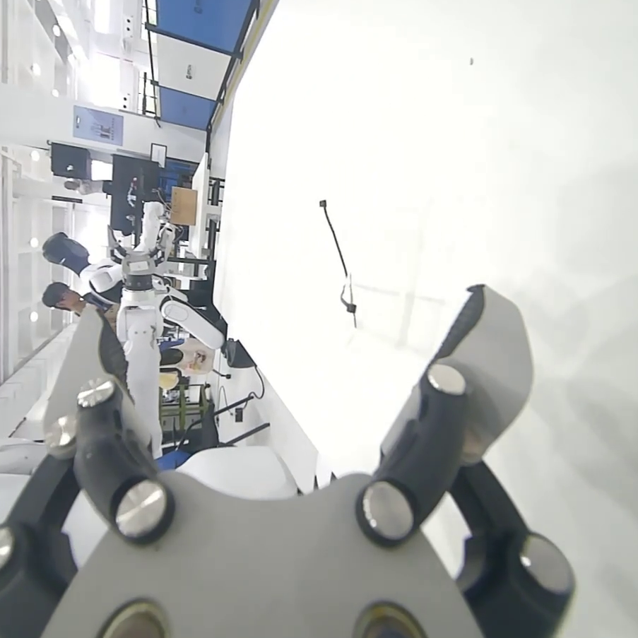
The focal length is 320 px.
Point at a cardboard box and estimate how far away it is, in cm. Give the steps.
Location: (181, 198)
Opposite edges: (182, 224), (185, 188)
Apparent size = sqrt((185 - 182)^2 + (224 - 188)^2) = 36 px
Actual size ≈ 23.2 cm
Distance = focal length * actual size / apparent size = 320 * 23.2 / 36 = 206.2 cm
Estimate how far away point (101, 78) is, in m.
4.539
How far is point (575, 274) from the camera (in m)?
0.115
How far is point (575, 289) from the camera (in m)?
0.115
